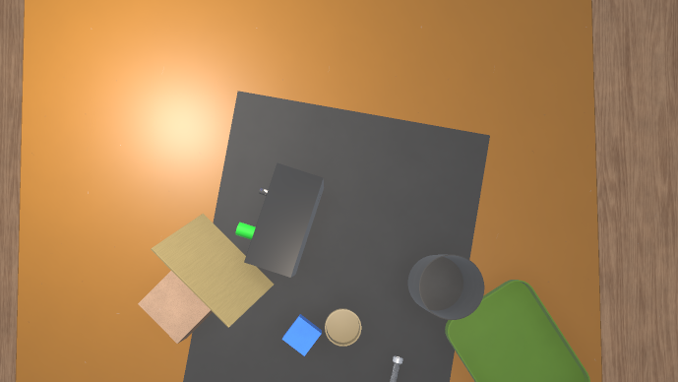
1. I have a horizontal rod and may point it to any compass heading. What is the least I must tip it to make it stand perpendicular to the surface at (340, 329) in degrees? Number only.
90
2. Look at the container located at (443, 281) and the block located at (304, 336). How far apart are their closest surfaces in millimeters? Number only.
150
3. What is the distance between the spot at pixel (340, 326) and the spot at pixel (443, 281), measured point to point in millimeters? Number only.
176
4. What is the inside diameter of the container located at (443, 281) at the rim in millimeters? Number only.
87
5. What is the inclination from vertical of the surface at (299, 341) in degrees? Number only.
90
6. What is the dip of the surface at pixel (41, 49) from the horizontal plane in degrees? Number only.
0
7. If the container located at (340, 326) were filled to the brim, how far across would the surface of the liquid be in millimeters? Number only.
52
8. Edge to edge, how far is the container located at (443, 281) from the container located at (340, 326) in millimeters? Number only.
89
